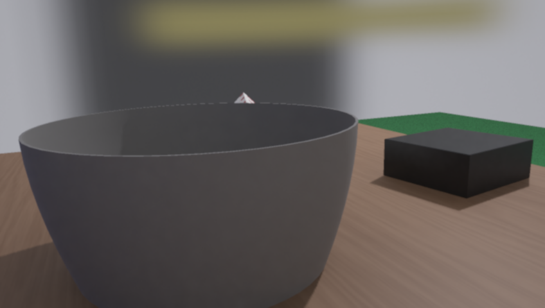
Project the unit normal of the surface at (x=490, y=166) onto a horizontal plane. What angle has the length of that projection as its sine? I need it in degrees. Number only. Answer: 90
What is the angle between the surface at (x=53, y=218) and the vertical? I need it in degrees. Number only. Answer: 10
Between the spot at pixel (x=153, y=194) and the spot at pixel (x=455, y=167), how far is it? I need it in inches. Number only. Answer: 14.6
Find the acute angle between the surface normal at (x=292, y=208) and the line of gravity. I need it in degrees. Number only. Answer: 81
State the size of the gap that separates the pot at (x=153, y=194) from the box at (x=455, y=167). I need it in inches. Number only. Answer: 6.7
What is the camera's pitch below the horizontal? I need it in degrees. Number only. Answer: 13
